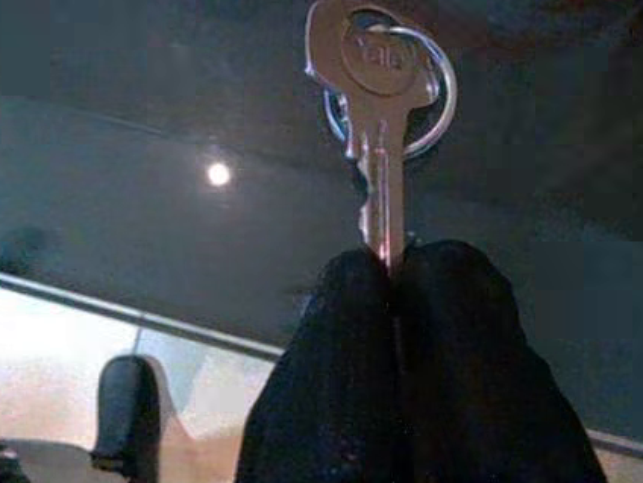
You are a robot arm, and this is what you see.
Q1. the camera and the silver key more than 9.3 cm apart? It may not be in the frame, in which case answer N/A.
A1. yes

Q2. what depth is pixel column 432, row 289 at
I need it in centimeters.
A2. 8.3

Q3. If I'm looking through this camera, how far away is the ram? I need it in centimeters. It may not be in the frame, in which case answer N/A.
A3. N/A

